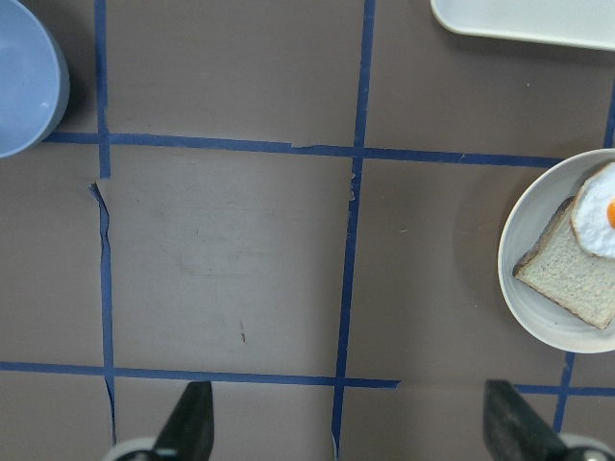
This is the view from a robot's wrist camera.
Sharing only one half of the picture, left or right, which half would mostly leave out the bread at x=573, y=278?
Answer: Left
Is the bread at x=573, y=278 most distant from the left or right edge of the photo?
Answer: Left
